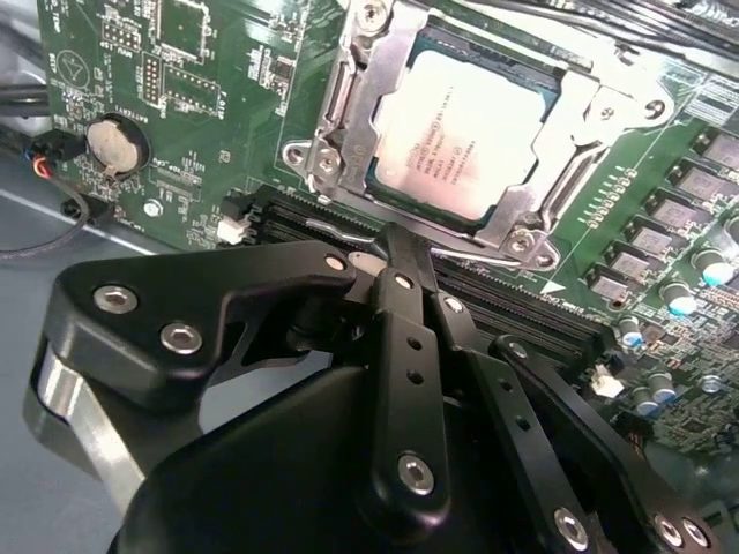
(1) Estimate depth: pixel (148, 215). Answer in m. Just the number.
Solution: 0.192
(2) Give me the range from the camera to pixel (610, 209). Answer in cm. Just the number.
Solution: 14.6
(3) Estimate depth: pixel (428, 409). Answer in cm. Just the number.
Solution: 7.7
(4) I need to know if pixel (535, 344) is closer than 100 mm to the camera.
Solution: no
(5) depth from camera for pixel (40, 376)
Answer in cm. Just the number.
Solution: 7.4
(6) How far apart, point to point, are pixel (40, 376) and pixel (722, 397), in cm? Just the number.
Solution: 22.3
